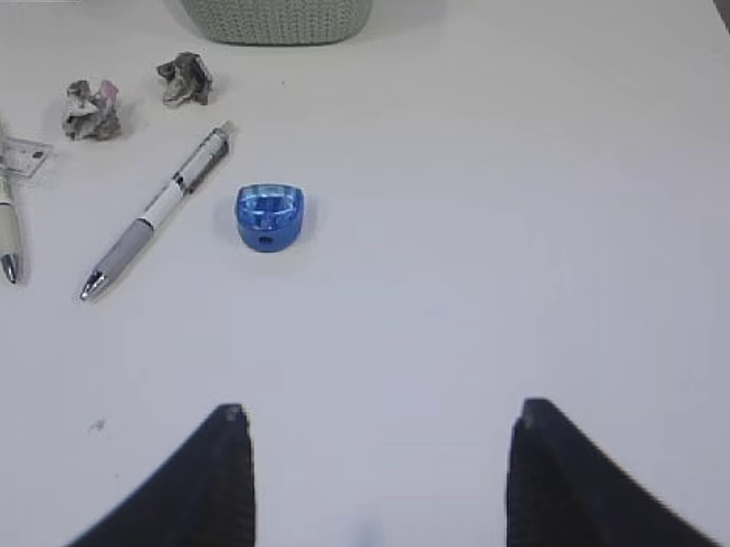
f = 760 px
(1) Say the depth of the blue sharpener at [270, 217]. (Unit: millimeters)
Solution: 416 mm
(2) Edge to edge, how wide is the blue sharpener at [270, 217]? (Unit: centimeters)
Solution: 3.6 cm
